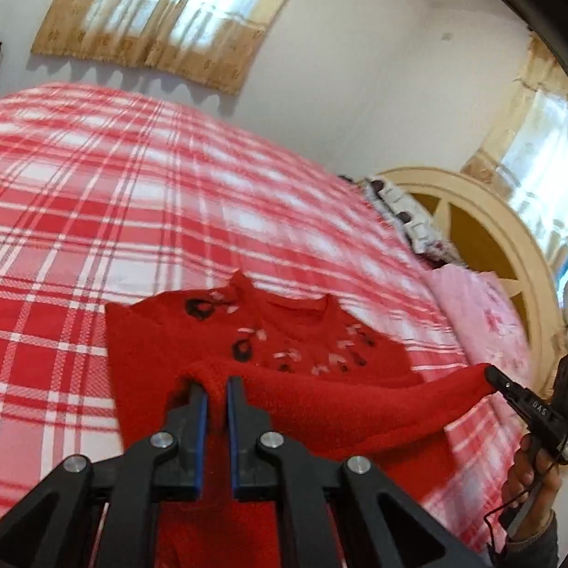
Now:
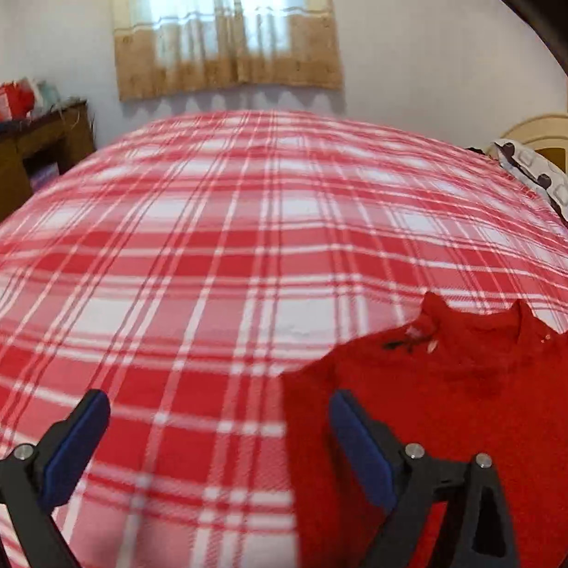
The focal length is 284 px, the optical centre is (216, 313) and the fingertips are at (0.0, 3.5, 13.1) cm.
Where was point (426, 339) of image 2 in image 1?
[227, 303]
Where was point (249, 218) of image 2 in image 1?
[104, 192]
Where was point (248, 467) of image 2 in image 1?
[80, 379]
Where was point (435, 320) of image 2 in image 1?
[238, 291]
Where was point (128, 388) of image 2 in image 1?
out of view
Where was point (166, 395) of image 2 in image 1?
[19, 320]
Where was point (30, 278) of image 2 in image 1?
out of view
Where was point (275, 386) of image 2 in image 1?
[103, 320]
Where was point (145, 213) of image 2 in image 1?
[21, 172]
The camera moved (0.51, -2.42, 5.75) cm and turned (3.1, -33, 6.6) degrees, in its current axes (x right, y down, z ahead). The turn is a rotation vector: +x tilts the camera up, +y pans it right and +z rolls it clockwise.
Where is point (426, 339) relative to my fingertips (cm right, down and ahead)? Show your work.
In image 1: (227, 303)
Lens distortion: too large to triangulate
Estimated depth ≈ 16.2 cm
Right of the camera ≈ 15.0 cm
Down from the camera ≈ 1.9 cm
From the fingertips = (right, down, depth) − fingertips = (15.0, 1.9, 16.2) − (0.0, 3.5, 13.1) = (15.0, -1.6, 3.1) cm
Would closing now pinch that exact spot? no
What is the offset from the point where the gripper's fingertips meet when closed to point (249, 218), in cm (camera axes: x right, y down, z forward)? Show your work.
In image 1: (104, 192)
Lens distortion: too large to triangulate
Estimated depth ≈ 29.6 cm
Right of the camera ≈ 3.6 cm
Down from the camera ≈ -10.3 cm
From the fingertips = (right, down, depth) − fingertips = (3.6, -10.3, 29.6) − (0.0, 3.5, 13.1) = (3.6, -13.8, 16.5) cm
Would closing now pinch that exact spot? no
